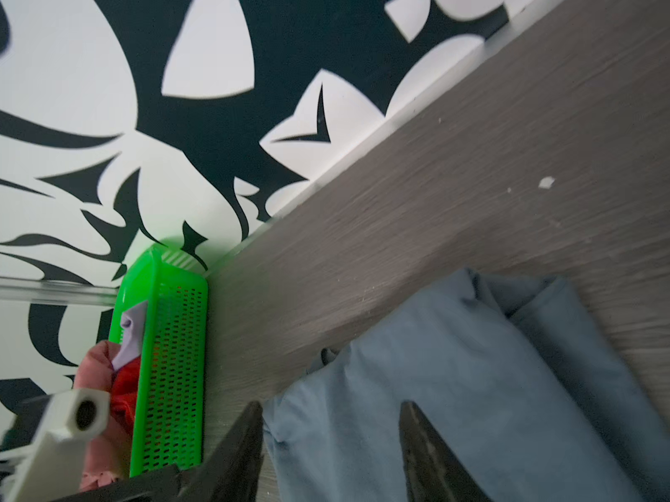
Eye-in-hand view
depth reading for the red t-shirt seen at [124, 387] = 36.5 centimeters
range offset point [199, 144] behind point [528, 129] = 11.0 centimeters
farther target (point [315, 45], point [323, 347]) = Point [323, 347]
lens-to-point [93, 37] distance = 20.6 centimeters
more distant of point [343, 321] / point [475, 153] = Point [343, 321]
